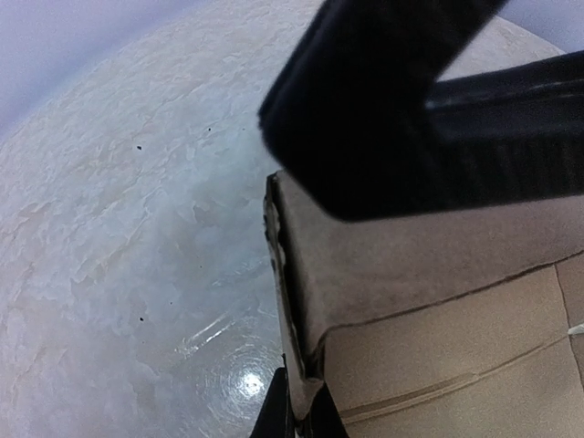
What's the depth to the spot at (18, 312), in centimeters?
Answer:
18.3 cm.
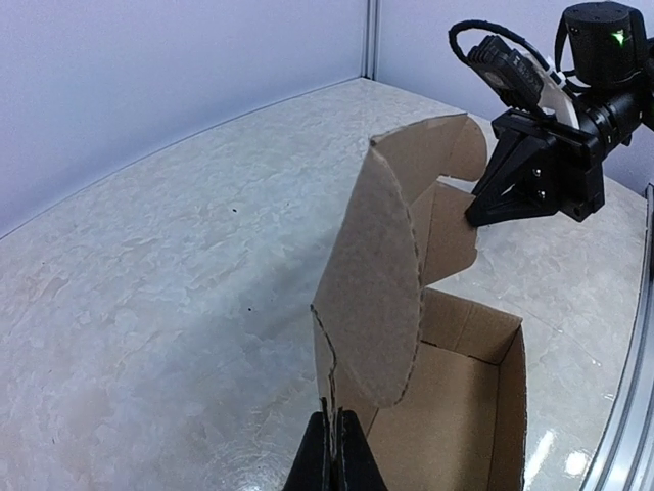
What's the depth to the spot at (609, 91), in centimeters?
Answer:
21.5 cm.
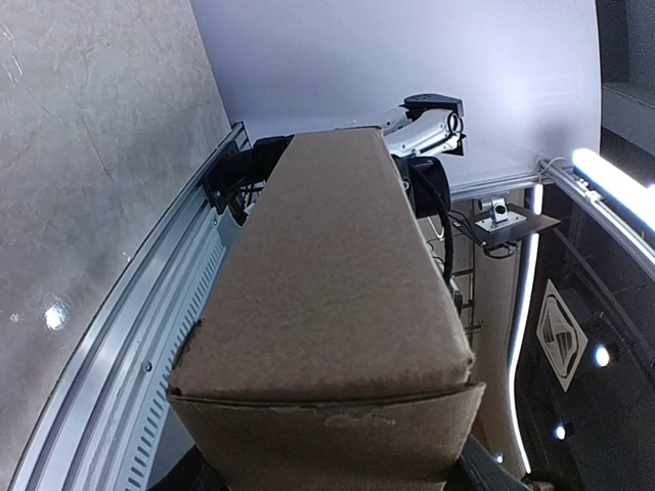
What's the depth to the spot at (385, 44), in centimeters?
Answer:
66.4 cm.
